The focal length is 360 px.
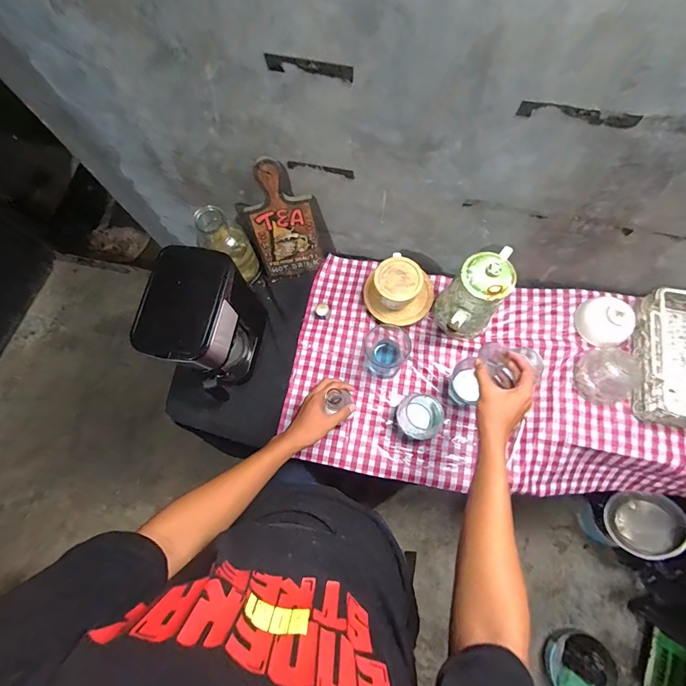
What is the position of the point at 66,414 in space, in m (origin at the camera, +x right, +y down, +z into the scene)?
(-1.208, 0.312, 1.577)

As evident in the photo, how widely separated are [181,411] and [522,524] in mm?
1314

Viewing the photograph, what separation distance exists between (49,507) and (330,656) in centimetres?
177.0

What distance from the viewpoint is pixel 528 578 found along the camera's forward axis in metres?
1.349

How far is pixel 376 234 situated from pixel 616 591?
1.490 metres

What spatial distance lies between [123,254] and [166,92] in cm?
183.3

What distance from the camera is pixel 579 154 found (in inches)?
20.38

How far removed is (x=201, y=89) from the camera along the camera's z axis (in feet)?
1.853

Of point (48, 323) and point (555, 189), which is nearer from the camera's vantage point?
point (555, 189)

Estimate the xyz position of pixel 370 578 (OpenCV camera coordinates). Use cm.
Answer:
(3.1, 27.3, 41.7)

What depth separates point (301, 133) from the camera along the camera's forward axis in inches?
23.71

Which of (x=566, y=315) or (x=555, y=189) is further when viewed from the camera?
(x=566, y=315)

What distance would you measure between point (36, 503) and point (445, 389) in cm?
172.2

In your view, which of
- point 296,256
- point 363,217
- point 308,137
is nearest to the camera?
point 308,137

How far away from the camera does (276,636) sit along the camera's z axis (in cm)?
26.4

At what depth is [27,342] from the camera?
5.379 feet

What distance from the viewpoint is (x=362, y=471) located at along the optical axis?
75.6cm

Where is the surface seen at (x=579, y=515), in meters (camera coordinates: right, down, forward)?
(0.876, 0.636, 1.332)

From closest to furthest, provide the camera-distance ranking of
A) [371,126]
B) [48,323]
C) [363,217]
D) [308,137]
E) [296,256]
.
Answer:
[371,126], [308,137], [363,217], [296,256], [48,323]

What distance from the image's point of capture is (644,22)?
365 millimetres

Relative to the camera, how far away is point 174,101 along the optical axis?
59.8 centimetres

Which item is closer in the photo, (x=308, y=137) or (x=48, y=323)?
(x=308, y=137)

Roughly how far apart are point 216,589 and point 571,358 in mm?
779
